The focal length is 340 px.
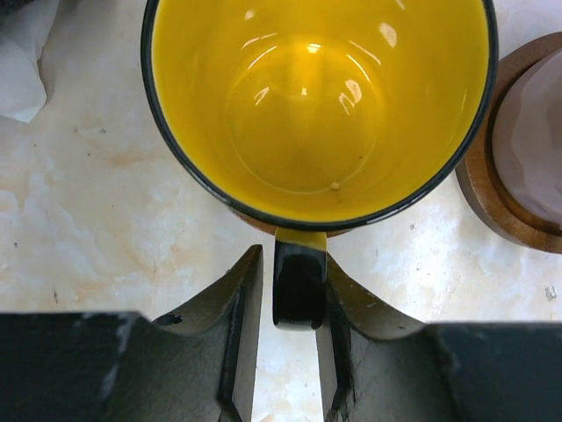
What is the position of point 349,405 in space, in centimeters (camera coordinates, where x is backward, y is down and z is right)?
(-6.9, 3.9, 1.3)

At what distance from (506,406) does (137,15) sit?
209 mm

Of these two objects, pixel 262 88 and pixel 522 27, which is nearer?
pixel 262 88

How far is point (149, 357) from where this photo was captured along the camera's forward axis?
0.128 feet

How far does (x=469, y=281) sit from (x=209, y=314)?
15.4 centimetres

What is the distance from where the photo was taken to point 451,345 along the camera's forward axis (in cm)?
3.2

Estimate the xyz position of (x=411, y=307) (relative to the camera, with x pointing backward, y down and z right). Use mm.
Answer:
(-181, 51, 67)

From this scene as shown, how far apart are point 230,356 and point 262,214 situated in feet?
0.106

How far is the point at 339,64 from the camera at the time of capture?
140mm

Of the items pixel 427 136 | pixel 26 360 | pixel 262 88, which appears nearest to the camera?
pixel 26 360

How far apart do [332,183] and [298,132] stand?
28 mm

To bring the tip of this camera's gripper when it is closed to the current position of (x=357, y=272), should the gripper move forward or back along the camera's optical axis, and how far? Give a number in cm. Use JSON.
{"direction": "forward", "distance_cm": 3.1}

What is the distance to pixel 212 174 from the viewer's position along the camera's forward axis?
3.55 inches

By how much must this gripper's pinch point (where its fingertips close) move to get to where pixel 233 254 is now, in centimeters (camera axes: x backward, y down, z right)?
(-3.0, 0.3, -2.8)

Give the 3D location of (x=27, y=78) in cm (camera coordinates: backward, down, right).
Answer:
(-16.0, -6.3, -12.2)

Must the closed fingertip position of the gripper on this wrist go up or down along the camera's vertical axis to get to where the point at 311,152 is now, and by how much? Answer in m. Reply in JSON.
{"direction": "up", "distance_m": 0.046}

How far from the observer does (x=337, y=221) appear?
0.277 ft

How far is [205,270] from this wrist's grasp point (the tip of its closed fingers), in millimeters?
54

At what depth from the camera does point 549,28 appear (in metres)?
0.174

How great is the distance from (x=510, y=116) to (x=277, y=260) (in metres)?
0.130

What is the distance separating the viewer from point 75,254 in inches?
7.08

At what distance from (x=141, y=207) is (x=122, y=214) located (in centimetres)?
1.1

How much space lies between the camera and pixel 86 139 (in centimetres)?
17.7

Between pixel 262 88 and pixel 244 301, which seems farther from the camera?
pixel 262 88

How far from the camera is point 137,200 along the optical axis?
17.8 centimetres

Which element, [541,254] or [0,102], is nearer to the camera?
[0,102]

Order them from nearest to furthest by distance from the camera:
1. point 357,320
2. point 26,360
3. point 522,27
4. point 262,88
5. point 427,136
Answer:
point 26,360 < point 357,320 < point 427,136 < point 262,88 < point 522,27
